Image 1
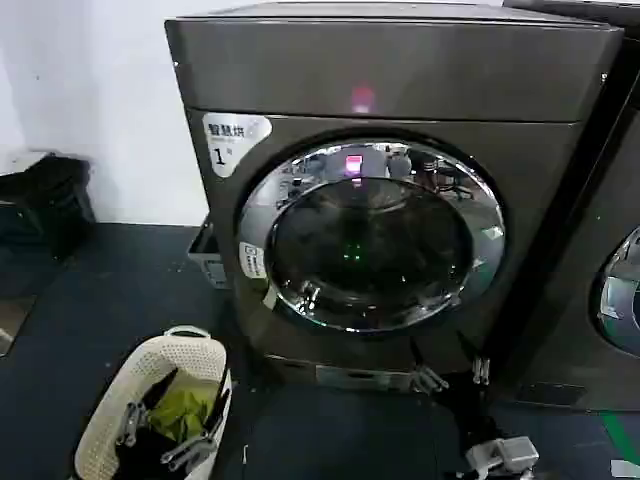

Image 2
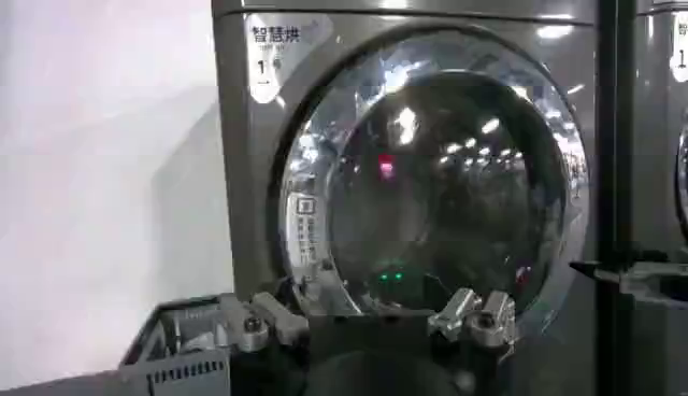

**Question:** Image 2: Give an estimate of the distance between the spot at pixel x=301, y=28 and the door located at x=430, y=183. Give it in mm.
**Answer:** ~312 millimeters

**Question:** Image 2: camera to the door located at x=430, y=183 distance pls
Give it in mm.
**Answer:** Looks like 598 millimeters.

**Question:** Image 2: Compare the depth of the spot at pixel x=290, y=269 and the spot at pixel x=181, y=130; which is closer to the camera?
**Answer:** Going with the spot at pixel x=290, y=269.

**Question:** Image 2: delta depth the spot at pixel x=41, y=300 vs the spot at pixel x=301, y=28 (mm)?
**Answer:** Approximately 637 millimeters.

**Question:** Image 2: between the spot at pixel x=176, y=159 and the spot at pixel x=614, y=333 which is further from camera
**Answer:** Farther: the spot at pixel x=176, y=159

